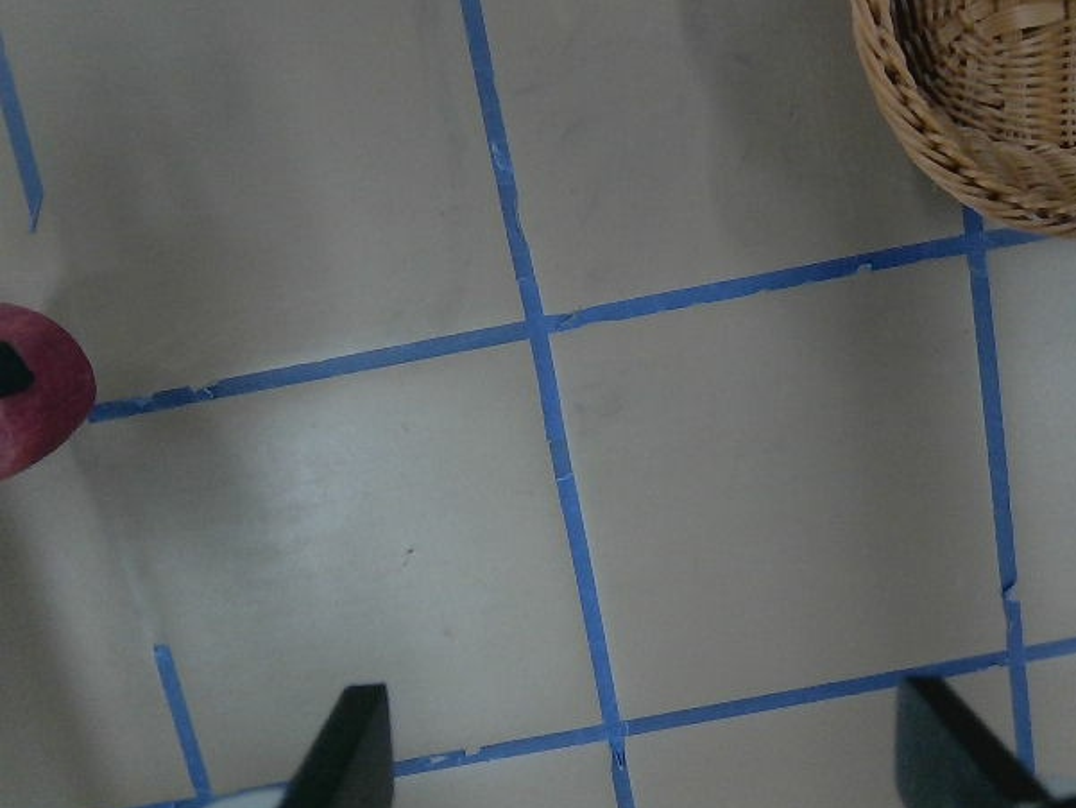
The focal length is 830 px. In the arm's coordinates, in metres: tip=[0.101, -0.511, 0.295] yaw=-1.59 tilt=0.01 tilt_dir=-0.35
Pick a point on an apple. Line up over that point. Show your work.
Apple: pixel (45, 368)
Spot straight below the gripper: (597, 450)
Error right in the picture ~ -0.259 m
Error up in the picture ~ 0.056 m
Picture right, in the arm's axes = (cos(yaw), sin(yaw)) = (cos(-1.59), sin(-1.59)) = (-0.019, -1.000)
Picture up, in the arm's axes = (-sin(yaw), cos(yaw)) = (1.000, -0.019)
Move = error right * picture right + error up * picture up = -0.259 * (-0.019, -1.000) + 0.056 * (1.000, -0.019) = (0.061, 0.258) m
Goal = tip + move = (0.101, -0.511) + (0.061, 0.258) = (0.162, -0.253) m
Length of the move = sqrt(0.061**2 + 0.258**2) = 0.265 m
Lined up to begin with (within 0.02 m)? 0.265 >= 0.02, so no
